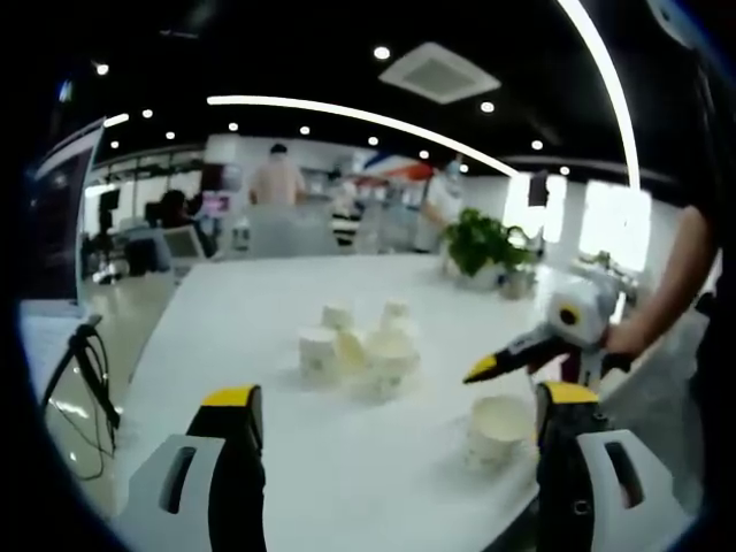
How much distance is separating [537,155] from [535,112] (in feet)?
6.041

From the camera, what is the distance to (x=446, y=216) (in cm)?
164.1

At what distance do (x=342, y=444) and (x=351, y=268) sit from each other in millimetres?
840

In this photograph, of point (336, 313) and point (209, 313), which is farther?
point (209, 313)

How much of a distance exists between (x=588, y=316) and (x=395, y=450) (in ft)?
0.850

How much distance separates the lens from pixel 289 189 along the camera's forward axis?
2194mm

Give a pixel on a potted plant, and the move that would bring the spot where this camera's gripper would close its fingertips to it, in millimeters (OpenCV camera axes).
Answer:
[483, 244], offset (322, -187, 689)

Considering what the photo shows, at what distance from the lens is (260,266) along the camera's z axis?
92.6cm

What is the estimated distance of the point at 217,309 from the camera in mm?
502

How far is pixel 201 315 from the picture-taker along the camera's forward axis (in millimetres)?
457

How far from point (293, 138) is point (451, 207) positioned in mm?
4300

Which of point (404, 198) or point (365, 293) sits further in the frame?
point (404, 198)

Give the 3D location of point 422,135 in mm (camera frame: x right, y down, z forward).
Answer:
(552, -2712, 3893)

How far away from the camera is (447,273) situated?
1.071 meters

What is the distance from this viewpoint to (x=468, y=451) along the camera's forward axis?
0.211m

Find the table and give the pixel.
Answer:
(288, 288)

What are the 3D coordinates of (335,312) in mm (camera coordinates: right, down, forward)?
(-100, 51, 422)

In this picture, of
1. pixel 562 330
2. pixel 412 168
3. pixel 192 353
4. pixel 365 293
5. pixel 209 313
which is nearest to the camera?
pixel 562 330

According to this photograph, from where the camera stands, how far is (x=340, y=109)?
2954 mm
